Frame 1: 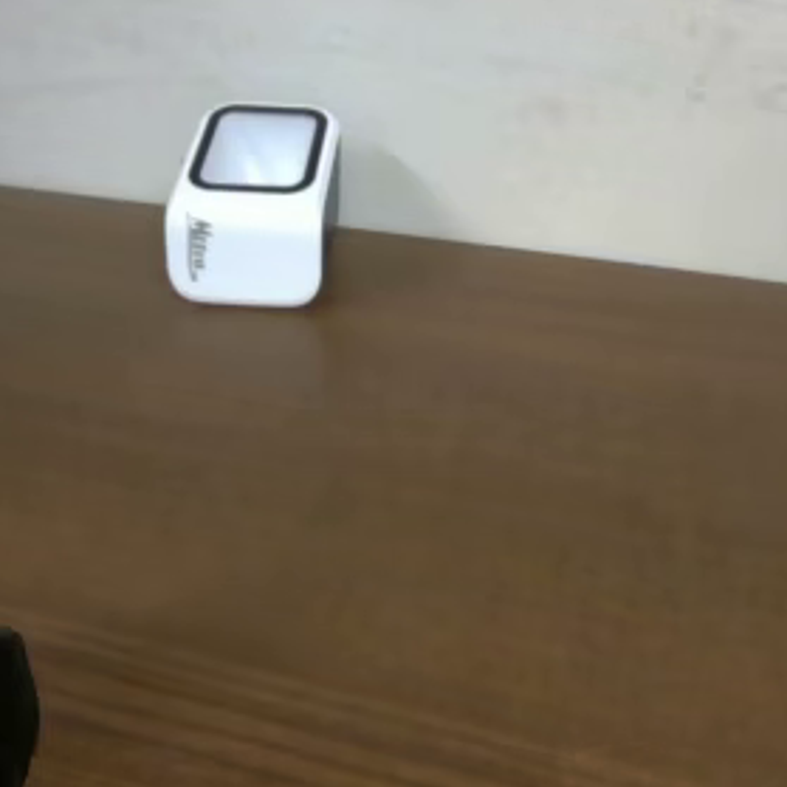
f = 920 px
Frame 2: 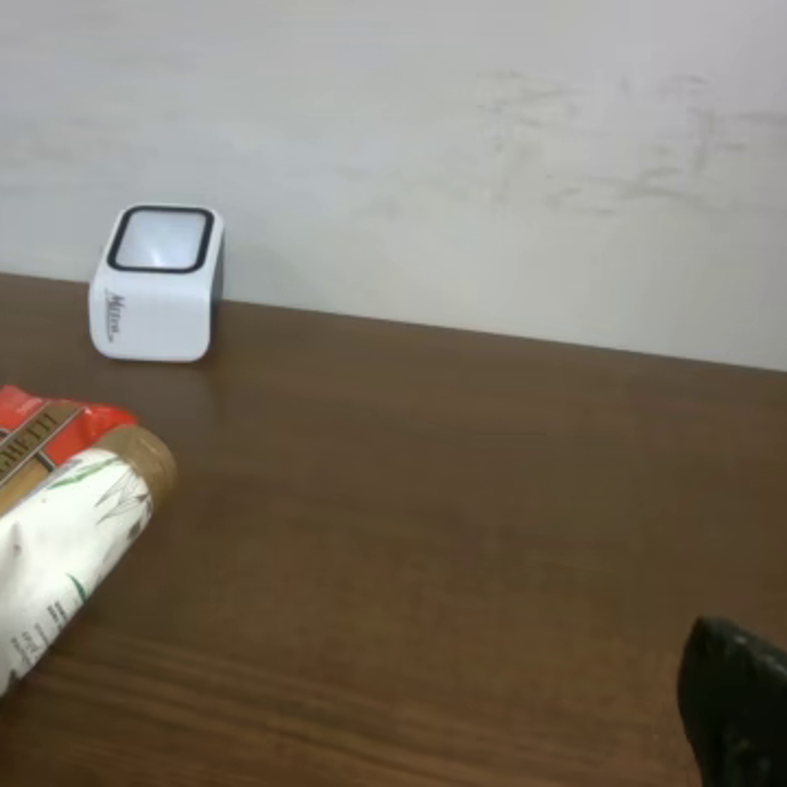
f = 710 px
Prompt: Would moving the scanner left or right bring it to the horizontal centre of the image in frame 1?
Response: right

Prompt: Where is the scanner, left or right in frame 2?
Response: left

